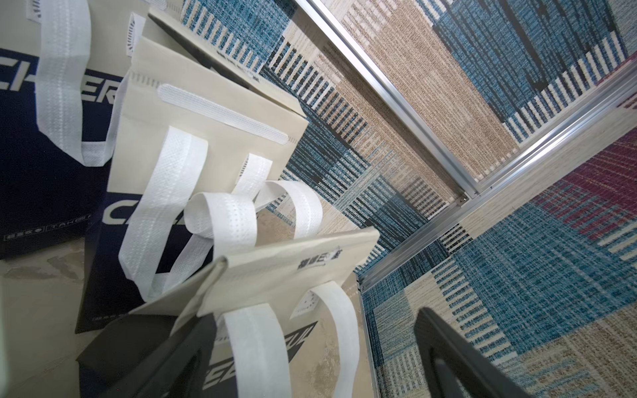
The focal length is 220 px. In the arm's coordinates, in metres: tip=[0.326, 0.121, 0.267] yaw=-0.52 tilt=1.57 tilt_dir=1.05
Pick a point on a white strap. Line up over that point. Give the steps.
White strap: pixel (257, 340)
Where the gripper would land: (286, 349)
Offset right in the picture ≈ -0.015 m
Offset up in the picture ≈ -0.003 m
Picture right, in the arm's axes = (cos(yaw), sin(yaw)) = (cos(-0.52), sin(-0.52)) = (0.868, -0.497)
Picture up, in the arm's axes = (-sin(yaw), cos(yaw)) = (0.497, 0.868)
Move = offset right × picture right + offset up × picture up = -0.015 × (0.868, -0.497) + (-0.003) × (0.497, 0.868) = (-0.015, 0.005) m
Target = tip + move = (0.326, 0.121) + (-0.015, 0.005) = (0.311, 0.126) m
Length of the move = √((-0.015)² + 0.005²) = 0.016 m
Lined up already (within 0.02 m)? 0.016 < 0.02, so yes
